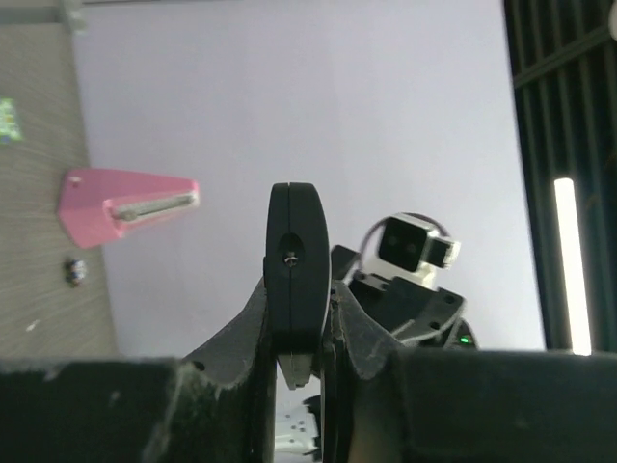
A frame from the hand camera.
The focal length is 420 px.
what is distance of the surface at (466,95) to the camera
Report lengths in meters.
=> 0.946 m.
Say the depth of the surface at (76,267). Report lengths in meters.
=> 0.624 m.
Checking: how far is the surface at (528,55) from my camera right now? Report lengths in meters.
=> 2.465 m.
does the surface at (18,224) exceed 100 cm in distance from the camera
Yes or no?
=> No.
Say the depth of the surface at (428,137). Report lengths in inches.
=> 36.7 in.
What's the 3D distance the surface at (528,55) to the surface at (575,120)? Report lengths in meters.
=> 0.513 m.
